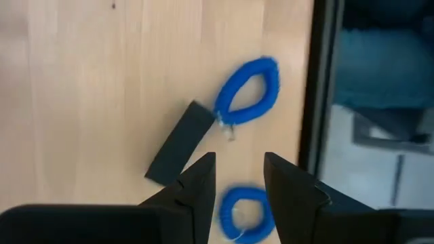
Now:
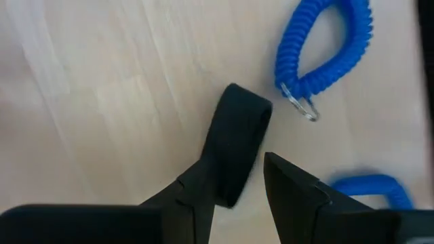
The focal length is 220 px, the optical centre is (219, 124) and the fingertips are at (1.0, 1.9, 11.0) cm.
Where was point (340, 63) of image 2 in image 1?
[256, 109]
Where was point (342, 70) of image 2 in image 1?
[257, 114]
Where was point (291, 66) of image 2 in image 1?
[226, 102]
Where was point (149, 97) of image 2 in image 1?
[122, 88]
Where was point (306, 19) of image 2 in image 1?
[244, 77]
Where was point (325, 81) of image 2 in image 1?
[245, 117]
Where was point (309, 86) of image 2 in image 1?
[234, 117]
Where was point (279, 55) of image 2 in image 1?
[221, 93]
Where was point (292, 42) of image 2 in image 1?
[231, 87]
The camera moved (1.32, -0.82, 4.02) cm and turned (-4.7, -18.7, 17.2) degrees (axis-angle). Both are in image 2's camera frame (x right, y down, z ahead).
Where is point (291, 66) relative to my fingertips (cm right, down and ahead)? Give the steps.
In image 1: (226, 102)
Lens distortion: small
With the camera's turn undone = (226, 102) rotated by (4.7, 18.7, -17.2) degrees = (290, 69)
Parallax in y = 69 - 66 = 3 px, too small to triangulate
Estimated depth: about 9.6 cm
Right of the camera = (x - centre x) * depth / focal length = (291 - 219) * 9.6 / 220 = 3.1 cm
Down from the camera = (y - centre y) * depth / focal length = (66 - 124) * 9.6 / 220 = -2.5 cm
From the fingertips = (right, down, depth) - fingertips = (3.1, -2.5, 9.6) - (1.0, 1.9, 11.0) = (2.1, -4.4, -1.4) cm
Would closing now pinch that exact spot? no
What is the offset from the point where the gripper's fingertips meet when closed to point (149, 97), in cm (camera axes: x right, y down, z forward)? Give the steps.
In image 1: (122, 88)
Lens distortion: small
With the camera's turn undone = (122, 88) rotated by (4.7, 18.7, -17.2) degrees = (190, 91)
Parallax in x = 190 - 149 = 41 px
Pixels from centre = 190 - 219 = -29 px
Depth = (focal length * move right - pixels from centre * move ahead) / parallax = (220 * 1.32 - (-29) * 4.02) / 41 = (290.4 - (-116.58)) / 41 = 406.98 / 41 = 9.9 cm
Right of the camera = (x - centre x) * depth / focal length = (149 - 219) * 9.9 / 220 = -3.1 cm
Down from the camera = (y - centre y) * depth / focal length = (97 - 124) * 9.9 / 220 = -1.2 cm
From the fingertips = (right, down, depth) - fingertips = (-3.1, -1.2, 9.9) - (1.0, 1.9, 11.0) = (-4.1, -3.1, -1.1) cm
Would closing now pinch that exact spot? no
